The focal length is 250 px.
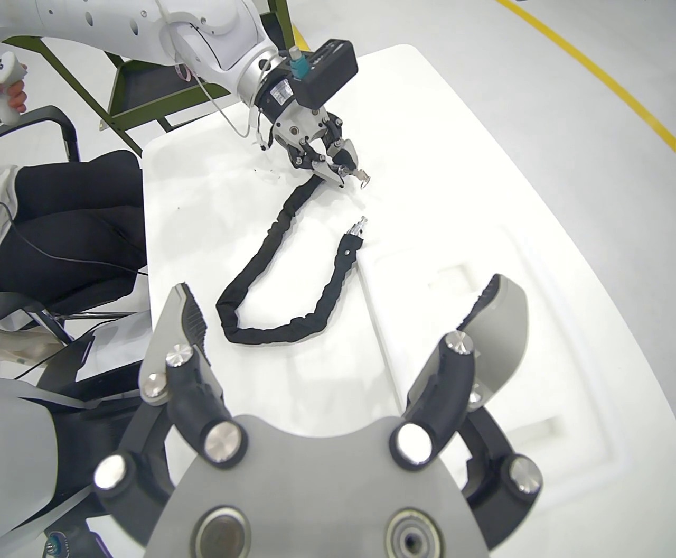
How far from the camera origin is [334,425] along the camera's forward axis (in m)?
0.30

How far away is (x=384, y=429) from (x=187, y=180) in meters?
0.53

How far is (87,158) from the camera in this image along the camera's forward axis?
4.937 feet

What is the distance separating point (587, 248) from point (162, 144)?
143.0 cm

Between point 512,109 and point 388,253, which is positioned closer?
point 388,253

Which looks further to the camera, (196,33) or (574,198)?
(574,198)

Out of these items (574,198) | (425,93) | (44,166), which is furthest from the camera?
(574,198)

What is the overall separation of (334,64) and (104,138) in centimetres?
205.9

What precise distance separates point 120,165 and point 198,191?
0.36m

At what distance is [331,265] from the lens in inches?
14.39

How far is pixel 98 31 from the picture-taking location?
238 mm

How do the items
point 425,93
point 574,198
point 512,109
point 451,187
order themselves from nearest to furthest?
point 451,187, point 425,93, point 574,198, point 512,109

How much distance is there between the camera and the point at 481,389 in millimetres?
77

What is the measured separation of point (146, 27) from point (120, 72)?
3.553 feet

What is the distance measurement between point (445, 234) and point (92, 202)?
2.400ft

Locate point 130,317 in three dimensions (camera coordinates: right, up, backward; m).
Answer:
(-0.517, -0.122, -0.669)

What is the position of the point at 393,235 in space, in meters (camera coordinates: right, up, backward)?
(0.098, 0.052, -0.364)

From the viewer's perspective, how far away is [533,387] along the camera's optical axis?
25.1 centimetres

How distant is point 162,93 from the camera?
0.88m

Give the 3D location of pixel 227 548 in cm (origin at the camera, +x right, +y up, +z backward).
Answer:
(-1.8, -5.2, -4.4)

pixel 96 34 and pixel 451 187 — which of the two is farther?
pixel 451 187

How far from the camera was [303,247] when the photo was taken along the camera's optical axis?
38.3 cm

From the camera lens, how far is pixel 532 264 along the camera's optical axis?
0.29 meters
